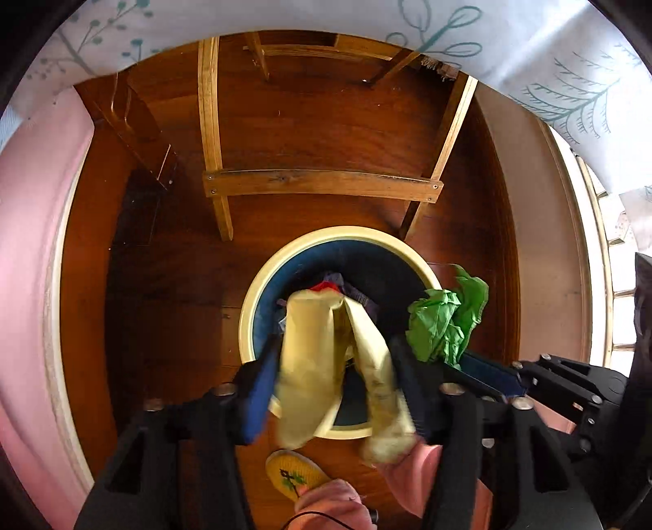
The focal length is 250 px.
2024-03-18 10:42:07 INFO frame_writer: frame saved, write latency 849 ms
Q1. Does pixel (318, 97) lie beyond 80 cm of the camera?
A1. Nope

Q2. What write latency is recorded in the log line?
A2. 849 ms

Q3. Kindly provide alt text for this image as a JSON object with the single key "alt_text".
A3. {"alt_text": "Overhead fisheye view of black grippers, a round bin with a pale rim, and yellow and green items on a wooden floor."}

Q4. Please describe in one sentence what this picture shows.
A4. A wide-angle view from above shows black grippers near a round bin with a pale rim, a yellow item and a crumpled green item at the bin, a wooden frame on a reddish-brown wooden floor, and a person's foot in a yellow slipper.

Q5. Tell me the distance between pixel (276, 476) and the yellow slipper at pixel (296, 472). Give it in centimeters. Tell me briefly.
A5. From pixel (276, 476) to the yellow slipper at pixel (296, 472) it is 4.7 cm.

